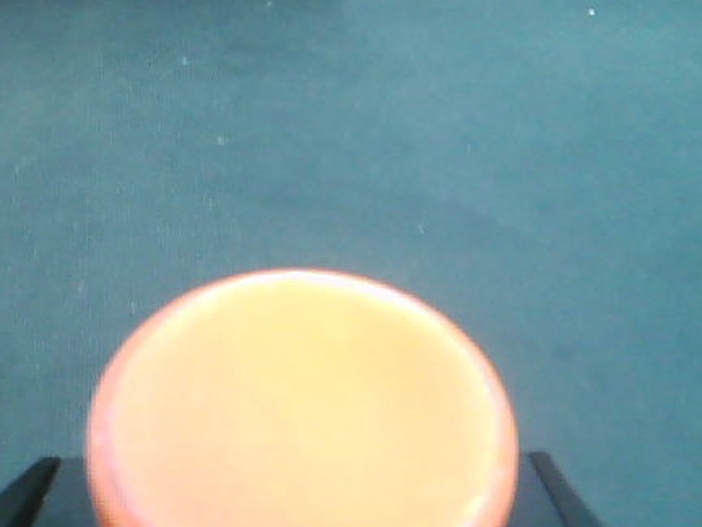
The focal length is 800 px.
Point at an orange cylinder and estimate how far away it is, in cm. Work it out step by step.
Pixel: (301, 448)
Endpoints: (91, 487), (514, 487)
Span in the image = 514 - 91 = 423 px
True span ~ 4.3 cm
Distance from the camera = focal length * true span / span in the image = 800 * 4.3 / 423 = 8.1 cm
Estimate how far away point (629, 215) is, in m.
0.589
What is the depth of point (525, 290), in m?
0.534
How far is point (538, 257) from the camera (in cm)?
55.6
